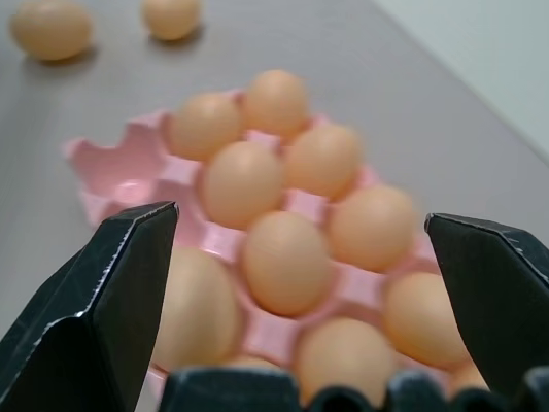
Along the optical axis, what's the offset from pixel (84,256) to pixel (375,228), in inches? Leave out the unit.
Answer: 4.8
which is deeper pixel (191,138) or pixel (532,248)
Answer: pixel (191,138)
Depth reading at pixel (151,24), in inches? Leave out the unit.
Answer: 11.5
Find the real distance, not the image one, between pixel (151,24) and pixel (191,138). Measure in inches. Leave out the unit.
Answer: 5.2
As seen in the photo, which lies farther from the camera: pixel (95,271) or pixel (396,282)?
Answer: pixel (396,282)
